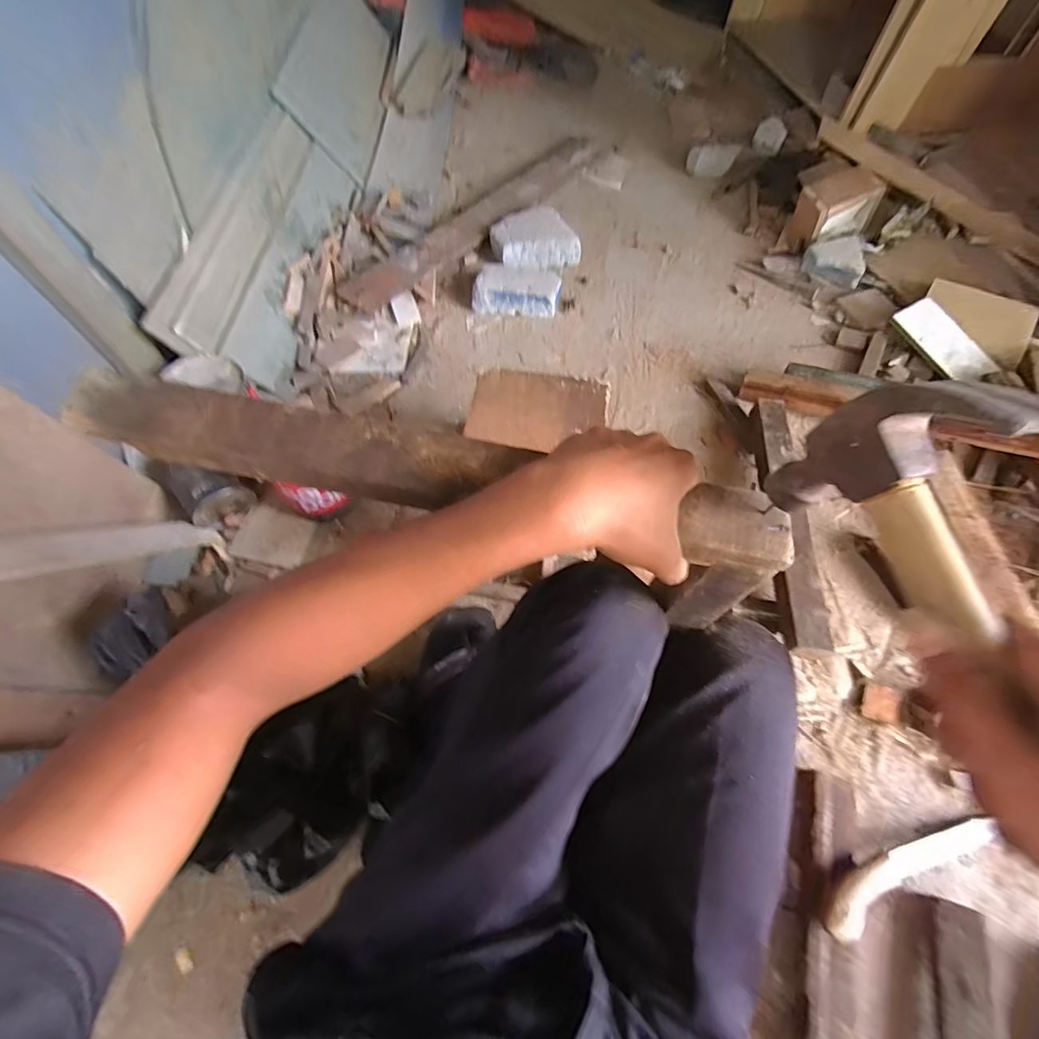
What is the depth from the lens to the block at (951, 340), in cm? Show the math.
Edges: (908, 306), (981, 381)
Actual size across the line of sight: about 23.6 cm
Apparent size = sqrt((981 - 908)^2 + (381 - 306)^2) = 105 px
Focal length: about 470 px
Depth = focal length * actual size / apparent size = 470 * 23.6 / 105 = 105.6 cm
